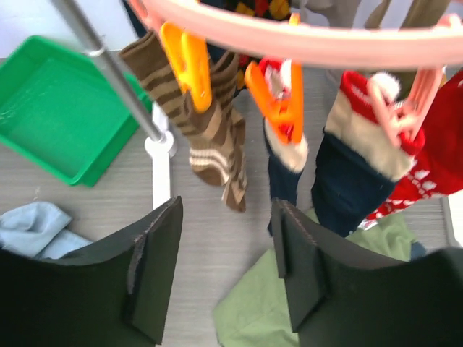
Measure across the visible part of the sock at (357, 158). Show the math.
True span: about 6.9 cm
Edges: (322, 140), (398, 180)
Span in the image = sqrt((398 - 322)^2 + (180 - 140)^2) = 86 px
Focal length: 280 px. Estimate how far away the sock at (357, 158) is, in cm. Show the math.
Distance from the camera = focal length * true span / span in the image = 280 * 6.9 / 86 = 22.5 cm
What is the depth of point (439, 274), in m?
0.037
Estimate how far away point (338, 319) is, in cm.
6.5
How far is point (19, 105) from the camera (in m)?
0.659
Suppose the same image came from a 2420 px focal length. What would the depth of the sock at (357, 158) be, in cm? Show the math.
Distance from the camera = focal length * true span / span in the image = 2420 * 6.9 / 86 = 194.2 cm
